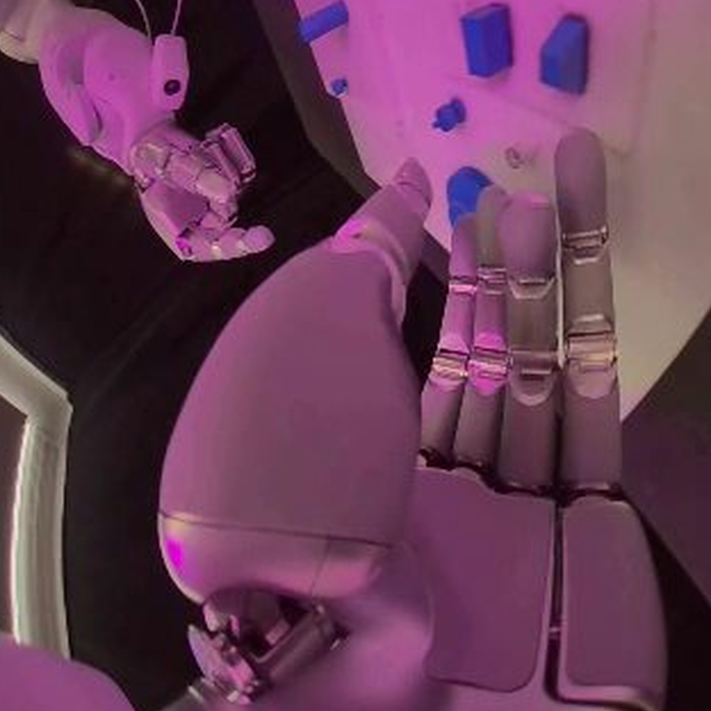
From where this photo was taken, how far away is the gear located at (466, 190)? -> 7.4 inches
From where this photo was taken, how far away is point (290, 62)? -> 17.9 inches
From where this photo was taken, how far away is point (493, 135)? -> 5.9 inches
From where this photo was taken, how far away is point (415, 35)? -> 5.8 inches
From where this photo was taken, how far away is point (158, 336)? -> 36.7 inches
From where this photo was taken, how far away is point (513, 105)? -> 4.8 inches
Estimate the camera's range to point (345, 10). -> 6.8 inches
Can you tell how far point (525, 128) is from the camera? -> 4.9 inches
